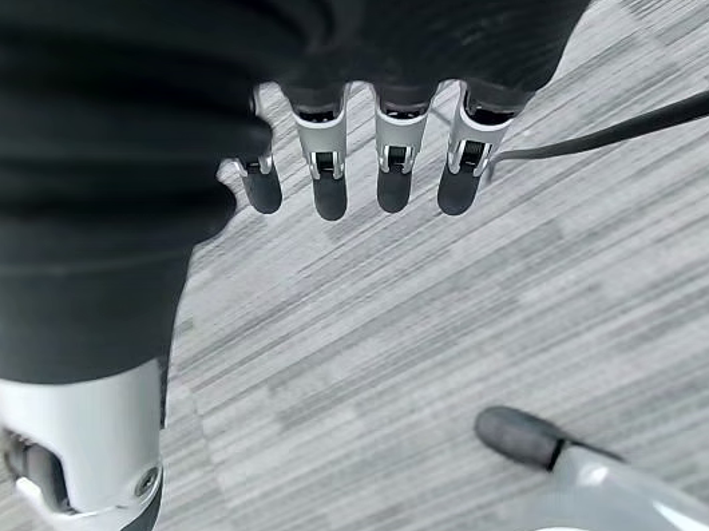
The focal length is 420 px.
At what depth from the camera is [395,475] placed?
2.059 feet

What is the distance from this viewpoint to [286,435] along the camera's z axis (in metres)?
0.698

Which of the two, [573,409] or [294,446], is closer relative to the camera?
[573,409]

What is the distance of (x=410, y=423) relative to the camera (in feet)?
2.097

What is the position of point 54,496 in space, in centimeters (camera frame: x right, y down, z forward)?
(-5.4, 4.1, 6.7)

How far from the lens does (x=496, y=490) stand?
22.94 inches

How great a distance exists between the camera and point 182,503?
0.734m

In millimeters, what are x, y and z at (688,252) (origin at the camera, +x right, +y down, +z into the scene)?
(424, -15, 586)

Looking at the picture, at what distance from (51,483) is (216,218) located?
5.4cm

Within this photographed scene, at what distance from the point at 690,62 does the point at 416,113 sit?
0.696 metres

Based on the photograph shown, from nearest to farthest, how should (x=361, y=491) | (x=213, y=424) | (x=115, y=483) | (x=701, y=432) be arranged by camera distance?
(x=115, y=483) → (x=701, y=432) → (x=361, y=491) → (x=213, y=424)

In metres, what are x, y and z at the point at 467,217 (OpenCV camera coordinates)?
(0.174, -0.073, 0.687)

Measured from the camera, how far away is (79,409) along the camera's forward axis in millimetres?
59

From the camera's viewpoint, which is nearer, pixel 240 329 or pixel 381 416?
pixel 381 416

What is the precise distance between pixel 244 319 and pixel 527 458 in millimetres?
515

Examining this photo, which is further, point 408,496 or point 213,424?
point 213,424

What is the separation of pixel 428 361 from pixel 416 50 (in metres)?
0.611

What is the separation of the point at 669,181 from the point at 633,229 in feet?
0.251

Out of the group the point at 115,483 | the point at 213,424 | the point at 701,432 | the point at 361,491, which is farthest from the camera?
the point at 213,424

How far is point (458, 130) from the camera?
0.498 ft

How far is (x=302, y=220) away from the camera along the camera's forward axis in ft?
2.596

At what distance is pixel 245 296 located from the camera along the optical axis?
795mm

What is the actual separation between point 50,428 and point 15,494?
1.243 m
